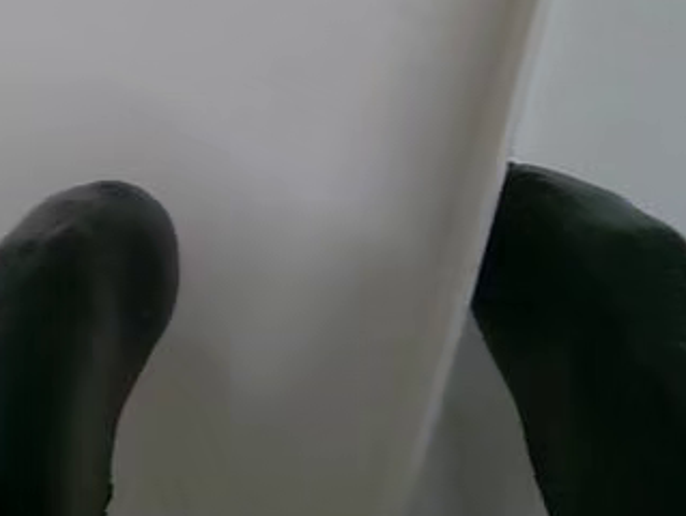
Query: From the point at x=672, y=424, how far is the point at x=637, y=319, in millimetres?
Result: 8 mm.
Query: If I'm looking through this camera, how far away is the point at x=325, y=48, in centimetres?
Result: 14.6 cm.
